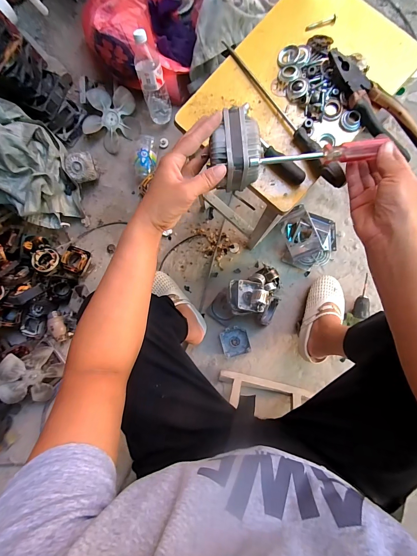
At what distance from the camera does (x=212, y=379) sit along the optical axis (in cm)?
84.4

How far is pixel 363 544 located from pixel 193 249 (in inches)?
29.69

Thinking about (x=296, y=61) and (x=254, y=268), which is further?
(x=254, y=268)

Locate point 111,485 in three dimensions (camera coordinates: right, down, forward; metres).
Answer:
(-0.081, 0.172, 0.225)

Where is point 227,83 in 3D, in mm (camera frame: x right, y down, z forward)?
(29, -302, 421)

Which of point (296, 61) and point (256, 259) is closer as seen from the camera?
point (296, 61)

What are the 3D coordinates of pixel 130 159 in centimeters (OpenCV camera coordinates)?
(-25.4, -38.5, 88.0)

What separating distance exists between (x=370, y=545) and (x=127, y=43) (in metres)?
1.002

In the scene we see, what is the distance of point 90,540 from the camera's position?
0.552 feet

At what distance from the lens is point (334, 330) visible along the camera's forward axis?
0.657m

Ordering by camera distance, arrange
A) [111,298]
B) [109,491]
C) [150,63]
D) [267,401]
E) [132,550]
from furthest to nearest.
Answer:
[267,401] > [150,63] > [111,298] > [109,491] > [132,550]

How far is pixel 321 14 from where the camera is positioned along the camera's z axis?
16.25 inches

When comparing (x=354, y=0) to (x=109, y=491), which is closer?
(x=109, y=491)

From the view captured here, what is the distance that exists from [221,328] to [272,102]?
0.606 metres

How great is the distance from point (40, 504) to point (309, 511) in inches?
8.20

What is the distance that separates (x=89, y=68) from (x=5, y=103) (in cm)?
31.3

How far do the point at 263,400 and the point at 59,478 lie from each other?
28.32 inches

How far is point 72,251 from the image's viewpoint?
0.860 metres

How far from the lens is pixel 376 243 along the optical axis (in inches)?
12.03

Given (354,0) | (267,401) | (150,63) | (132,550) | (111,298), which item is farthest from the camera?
(267,401)

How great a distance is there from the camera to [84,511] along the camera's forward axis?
0.190m

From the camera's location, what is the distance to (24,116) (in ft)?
2.563

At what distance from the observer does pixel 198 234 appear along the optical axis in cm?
86.6
